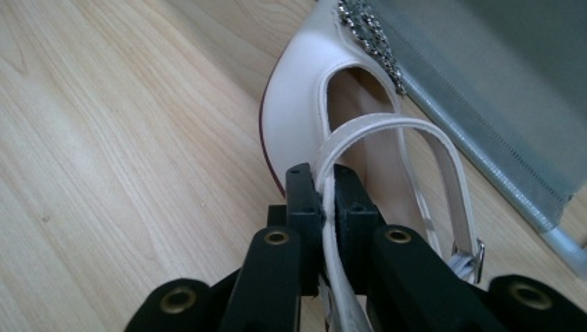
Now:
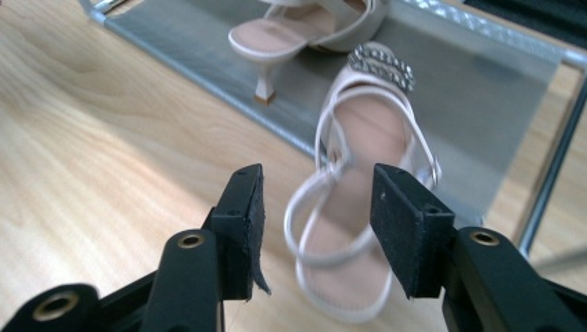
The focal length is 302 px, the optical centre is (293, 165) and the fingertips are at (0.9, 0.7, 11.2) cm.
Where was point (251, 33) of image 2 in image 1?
out of view
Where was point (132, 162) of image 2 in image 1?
[165, 25]
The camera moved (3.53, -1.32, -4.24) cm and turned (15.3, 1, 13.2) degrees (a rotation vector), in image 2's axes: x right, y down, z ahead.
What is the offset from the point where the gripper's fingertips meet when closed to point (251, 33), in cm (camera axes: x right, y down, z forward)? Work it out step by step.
In image 1: out of view, so can't triangulate
Estimated depth: about 23.0 cm
Right of the camera = (x - centre x) * depth / focal length = (251 - 293) * 23.0 / 302 = -3.2 cm
Down from the camera = (y - centre y) * depth / focal length = (33 - 165) * 23.0 / 302 = -10.1 cm
From the fingertips = (right, down, depth) - fingertips = (-3.2, -10.1, 23.0) - (0.9, 0.7, 11.2) = (-4.1, -10.8, 11.8) cm
Would the fingertips close on that exact spot? no
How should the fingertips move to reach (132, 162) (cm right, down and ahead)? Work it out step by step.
In image 1: (165, 25)
Lens distortion: small
Corrected for the turn = (165, 25) rotated by (-15.3, -1, -13.2) degrees = (150, 143)
Parallax in y = 143 - 162 = -19 px
Pixels from centre = 143 - 165 = -22 px
Depth = (focal length * move down - pixels from centre * move ahead) / parallax = (302 * (-1.32) - (-22) * (-4.24)) / (-19) = (-398.64 - 93.28) / (-19) = -491.92 / (-19) = 25.9 cm
Right of the camera = (x - centre x) * depth / focal length = (132 - 293) * 25.9 / 302 = -13.8 cm
Down from the camera = (y - centre y) * depth / focal length = (162 - 165) * 25.9 / 302 = -0.3 cm
From the fingertips = (right, down, depth) - fingertips = (-13.8, -0.3, 25.9) - (0.9, 0.7, 11.2) = (-14.7, -1.0, 14.7) cm
Would the fingertips close on that exact spot? no
